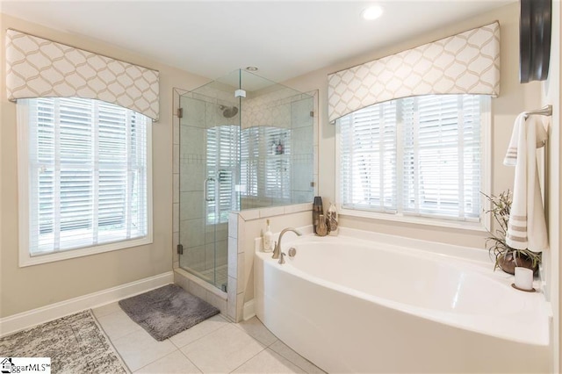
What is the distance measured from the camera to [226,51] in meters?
2.58

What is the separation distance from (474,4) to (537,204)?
1584 millimetres

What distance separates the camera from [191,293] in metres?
2.62

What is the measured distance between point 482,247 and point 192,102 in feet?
10.3

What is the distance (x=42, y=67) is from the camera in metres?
2.03

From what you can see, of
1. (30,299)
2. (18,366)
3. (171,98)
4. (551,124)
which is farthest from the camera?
(171,98)

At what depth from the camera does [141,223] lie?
8.92ft

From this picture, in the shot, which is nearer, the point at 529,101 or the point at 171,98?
the point at 529,101

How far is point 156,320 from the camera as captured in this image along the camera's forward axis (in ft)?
7.00

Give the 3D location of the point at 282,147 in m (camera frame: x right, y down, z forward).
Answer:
(0.02, -0.47, 2.93)

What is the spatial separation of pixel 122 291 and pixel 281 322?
1766 mm

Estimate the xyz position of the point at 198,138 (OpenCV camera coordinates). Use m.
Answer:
(-0.95, -0.56, 2.84)

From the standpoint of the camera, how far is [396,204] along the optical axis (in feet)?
7.94

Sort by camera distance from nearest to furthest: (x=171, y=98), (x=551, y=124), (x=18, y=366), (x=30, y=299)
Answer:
(x=551, y=124) → (x=18, y=366) → (x=30, y=299) → (x=171, y=98)

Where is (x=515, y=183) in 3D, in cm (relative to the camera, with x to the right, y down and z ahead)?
(120, -2, 127)

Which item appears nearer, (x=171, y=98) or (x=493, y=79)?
(x=493, y=79)

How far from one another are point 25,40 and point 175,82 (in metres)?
1.25

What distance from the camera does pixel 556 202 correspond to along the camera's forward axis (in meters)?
0.90

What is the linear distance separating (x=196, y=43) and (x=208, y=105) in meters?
0.59

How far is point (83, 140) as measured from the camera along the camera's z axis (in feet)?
7.57

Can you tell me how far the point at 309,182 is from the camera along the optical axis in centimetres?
303

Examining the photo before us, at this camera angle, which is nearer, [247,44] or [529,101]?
[529,101]

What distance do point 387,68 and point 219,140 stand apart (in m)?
1.76
